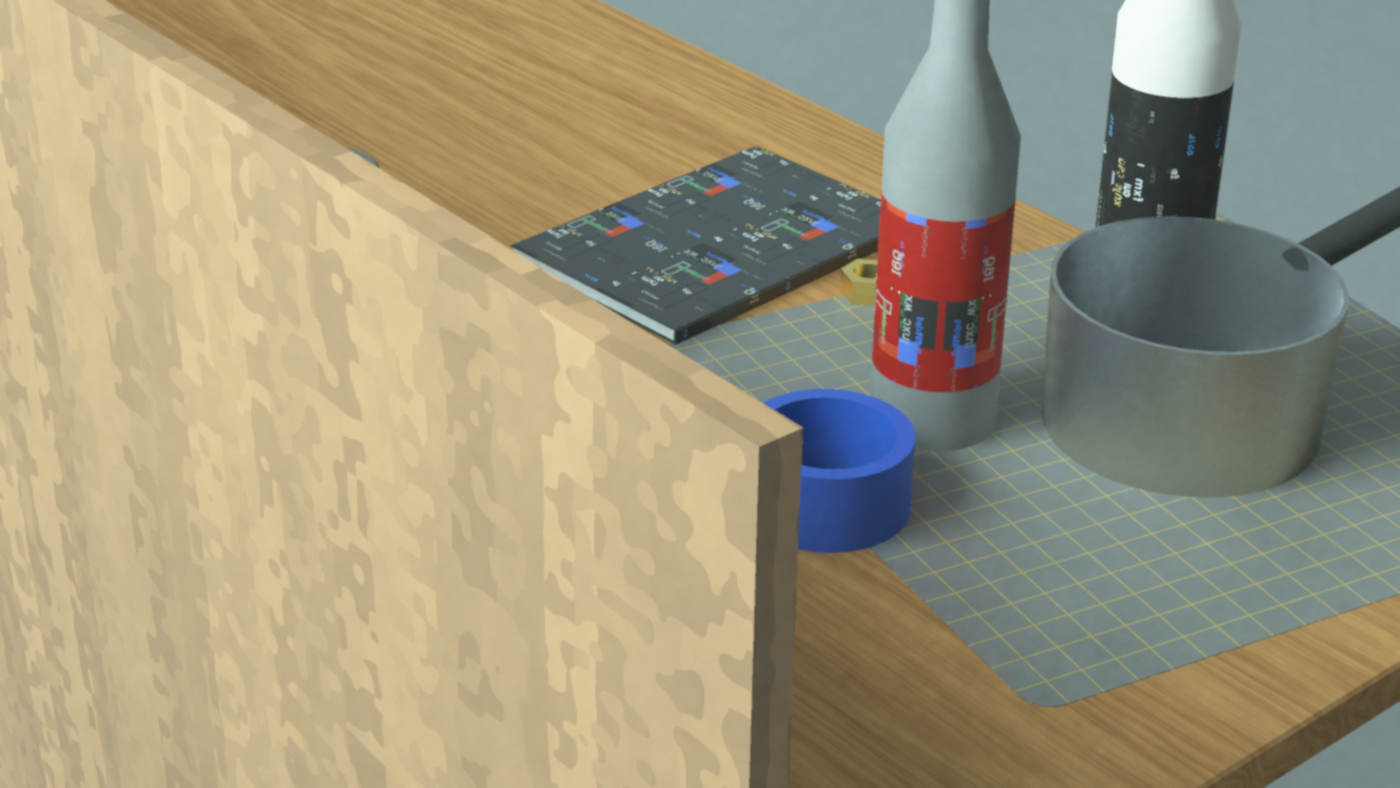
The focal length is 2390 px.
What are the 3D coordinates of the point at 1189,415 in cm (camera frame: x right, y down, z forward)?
(27.3, 1.2, 133.3)

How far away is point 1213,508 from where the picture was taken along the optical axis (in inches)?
53.21

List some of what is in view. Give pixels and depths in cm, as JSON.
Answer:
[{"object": "pot", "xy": [1203, 305], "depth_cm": 147.9}]

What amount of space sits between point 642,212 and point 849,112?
1.76 metres

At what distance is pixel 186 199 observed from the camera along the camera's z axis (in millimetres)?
1109

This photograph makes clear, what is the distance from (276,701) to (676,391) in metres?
0.46

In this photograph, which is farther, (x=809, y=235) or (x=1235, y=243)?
(x=809, y=235)

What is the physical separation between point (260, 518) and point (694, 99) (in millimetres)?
764

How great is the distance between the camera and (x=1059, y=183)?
3.17 metres

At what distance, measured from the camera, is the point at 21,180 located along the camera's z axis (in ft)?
4.14

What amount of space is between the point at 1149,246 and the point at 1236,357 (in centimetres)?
16.7

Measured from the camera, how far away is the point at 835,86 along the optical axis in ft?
11.29

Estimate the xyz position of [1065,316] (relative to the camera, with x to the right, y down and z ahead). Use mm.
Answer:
(208, -44, 1364)

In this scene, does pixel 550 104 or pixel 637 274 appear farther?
pixel 550 104

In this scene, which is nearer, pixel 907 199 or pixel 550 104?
pixel 907 199

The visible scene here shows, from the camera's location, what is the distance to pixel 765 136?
178.0 cm

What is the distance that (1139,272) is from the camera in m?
1.47

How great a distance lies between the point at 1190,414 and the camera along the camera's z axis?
1.33m
